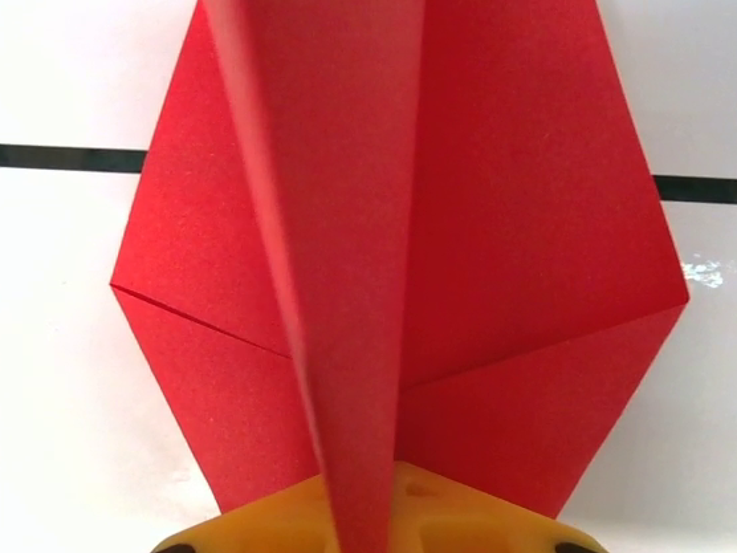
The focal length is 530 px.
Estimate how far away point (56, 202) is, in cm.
9.2
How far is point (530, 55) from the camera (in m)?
0.08
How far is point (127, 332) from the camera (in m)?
0.10
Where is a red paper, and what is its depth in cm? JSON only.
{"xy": [542, 288], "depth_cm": 8.4}
